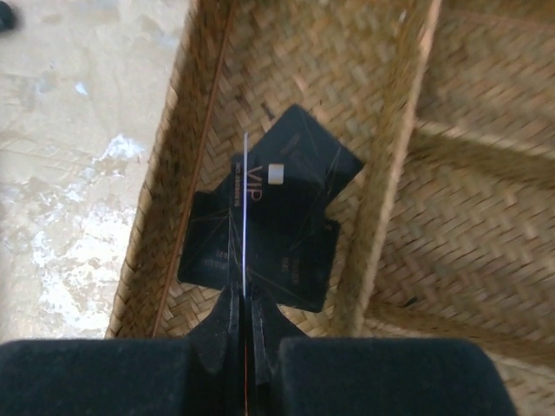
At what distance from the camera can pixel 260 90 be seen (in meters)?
0.224

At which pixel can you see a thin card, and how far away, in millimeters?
[245, 217], 220 millimeters

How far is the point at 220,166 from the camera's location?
0.222 m

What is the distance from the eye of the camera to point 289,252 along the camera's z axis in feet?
0.717

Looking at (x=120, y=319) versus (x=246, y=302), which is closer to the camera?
(x=246, y=302)

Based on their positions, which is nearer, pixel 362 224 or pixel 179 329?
pixel 362 224

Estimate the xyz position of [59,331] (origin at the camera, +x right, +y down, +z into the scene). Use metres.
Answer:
(-0.136, 0.077, 0.223)

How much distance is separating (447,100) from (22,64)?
0.263 metres

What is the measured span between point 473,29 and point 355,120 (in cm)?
8.3

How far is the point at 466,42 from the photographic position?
0.220 m

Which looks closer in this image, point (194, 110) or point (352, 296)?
point (352, 296)

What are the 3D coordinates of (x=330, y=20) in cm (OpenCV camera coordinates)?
(3.1, -11.0, 22.4)

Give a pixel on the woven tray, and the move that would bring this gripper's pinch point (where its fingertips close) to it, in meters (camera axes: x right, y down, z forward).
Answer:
(503, 190), offset (0.137, -0.047, 0.071)

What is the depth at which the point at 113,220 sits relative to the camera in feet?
0.741

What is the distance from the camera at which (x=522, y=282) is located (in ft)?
0.700

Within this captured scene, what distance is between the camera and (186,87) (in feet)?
0.570

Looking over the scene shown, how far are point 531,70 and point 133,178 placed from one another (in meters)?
0.237

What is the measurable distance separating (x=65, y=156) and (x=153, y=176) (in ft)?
0.342

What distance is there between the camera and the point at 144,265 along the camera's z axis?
7.04 inches

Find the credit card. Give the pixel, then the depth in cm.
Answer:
(245, 190), 22.0 cm
